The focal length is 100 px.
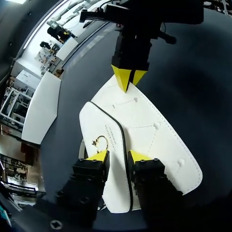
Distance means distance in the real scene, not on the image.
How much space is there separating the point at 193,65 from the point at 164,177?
21.2 centimetres

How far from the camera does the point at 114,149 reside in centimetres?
12.6

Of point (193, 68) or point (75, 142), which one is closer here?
point (193, 68)

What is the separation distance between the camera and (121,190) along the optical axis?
10.9 centimetres

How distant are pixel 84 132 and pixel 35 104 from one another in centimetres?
36.0

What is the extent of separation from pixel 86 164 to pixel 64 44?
60.72 inches

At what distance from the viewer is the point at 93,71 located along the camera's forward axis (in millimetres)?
371

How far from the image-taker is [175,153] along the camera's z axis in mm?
83

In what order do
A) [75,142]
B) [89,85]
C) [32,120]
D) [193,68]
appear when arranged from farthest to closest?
[32,120] > [89,85] > [75,142] > [193,68]

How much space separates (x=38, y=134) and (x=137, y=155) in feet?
1.964

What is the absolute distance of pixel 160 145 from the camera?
0.097 metres

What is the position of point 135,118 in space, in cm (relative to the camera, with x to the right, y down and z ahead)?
(2.5, 0.3, 12.7)

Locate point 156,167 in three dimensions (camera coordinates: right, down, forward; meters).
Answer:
(0.033, 0.043, 0.072)

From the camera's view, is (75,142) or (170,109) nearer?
(170,109)

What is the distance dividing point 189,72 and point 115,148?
0.639 ft

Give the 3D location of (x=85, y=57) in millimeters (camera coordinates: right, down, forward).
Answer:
(-185, -346, 520)

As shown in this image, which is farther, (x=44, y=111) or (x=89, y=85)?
(x=44, y=111)

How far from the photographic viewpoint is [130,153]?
4.17 inches

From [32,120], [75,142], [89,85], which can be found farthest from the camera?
[32,120]

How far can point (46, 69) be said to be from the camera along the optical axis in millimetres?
3933

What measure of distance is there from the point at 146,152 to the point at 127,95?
0.083m

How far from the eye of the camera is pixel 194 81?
139 millimetres

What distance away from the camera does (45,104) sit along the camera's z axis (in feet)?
1.350
